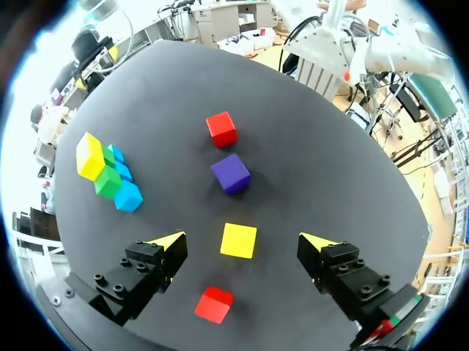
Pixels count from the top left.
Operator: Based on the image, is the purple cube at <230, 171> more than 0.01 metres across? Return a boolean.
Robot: true
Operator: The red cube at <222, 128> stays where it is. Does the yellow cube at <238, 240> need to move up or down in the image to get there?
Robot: up
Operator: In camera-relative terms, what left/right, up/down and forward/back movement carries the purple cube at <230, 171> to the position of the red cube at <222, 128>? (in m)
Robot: left: 0.011 metres, up: 0.053 metres, forward: 0.018 metres
